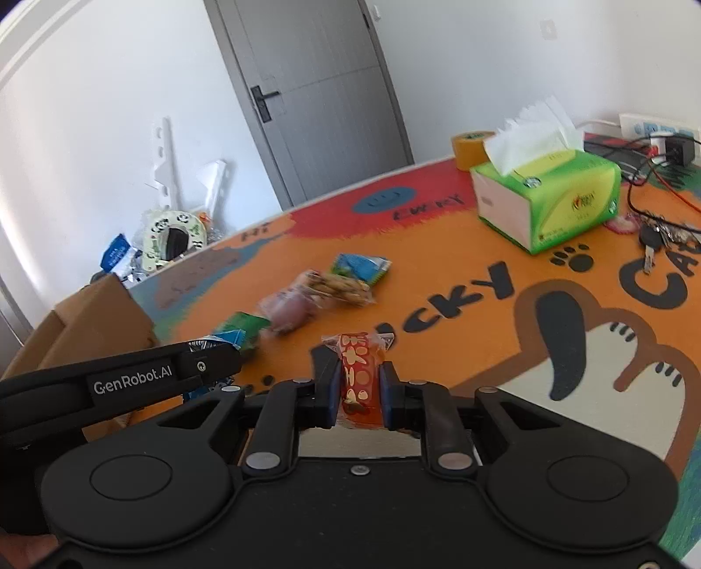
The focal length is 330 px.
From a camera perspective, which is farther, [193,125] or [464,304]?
[193,125]

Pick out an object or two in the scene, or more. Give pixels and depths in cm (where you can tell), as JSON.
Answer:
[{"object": "red snack packet", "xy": [357, 372], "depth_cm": 12.2}, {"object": "charger", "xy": [677, 147]}]

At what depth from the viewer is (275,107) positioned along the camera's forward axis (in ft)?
5.272

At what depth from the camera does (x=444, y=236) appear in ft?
1.068

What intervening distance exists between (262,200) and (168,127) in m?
0.751

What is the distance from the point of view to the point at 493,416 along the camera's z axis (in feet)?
0.242

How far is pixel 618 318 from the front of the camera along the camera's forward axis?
172 millimetres

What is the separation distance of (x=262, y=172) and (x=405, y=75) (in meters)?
0.976

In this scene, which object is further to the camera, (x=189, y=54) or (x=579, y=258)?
(x=189, y=54)

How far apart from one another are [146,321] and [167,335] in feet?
0.201

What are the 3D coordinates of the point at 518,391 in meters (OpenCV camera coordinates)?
(0.090, 0.058, 0.163)

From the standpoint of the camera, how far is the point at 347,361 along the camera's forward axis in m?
0.125

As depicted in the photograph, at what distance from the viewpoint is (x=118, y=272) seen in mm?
1659

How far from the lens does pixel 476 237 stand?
0.306 m

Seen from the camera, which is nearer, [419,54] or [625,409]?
[625,409]

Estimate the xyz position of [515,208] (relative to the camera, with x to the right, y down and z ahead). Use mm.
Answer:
(131, -67, 248)

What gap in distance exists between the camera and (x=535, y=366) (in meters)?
0.172

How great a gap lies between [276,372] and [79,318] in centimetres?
18.0
